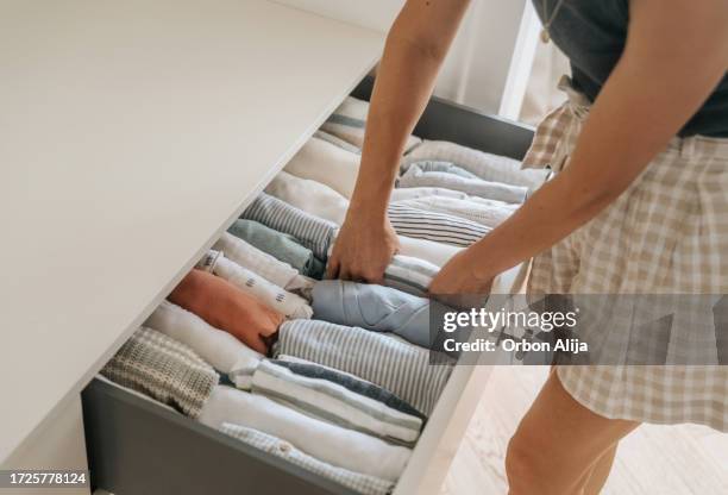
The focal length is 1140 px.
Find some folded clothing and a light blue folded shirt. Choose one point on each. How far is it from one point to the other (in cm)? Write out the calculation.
Folded clothing: at (306, 433), depth ≈ 125.0 cm
Light blue folded shirt: at (374, 308), depth ≈ 139.3 cm
Offset across the image ≈ 15.0 cm
Depth offset = 139.3 − 125.0 = 14.3 cm
Distance = √(offset across the image² + depth offset²) = √(15.0² + 14.3²) = 20.7 cm
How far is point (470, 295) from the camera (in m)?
1.360
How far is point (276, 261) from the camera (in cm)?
146.7
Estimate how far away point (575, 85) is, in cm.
123.6
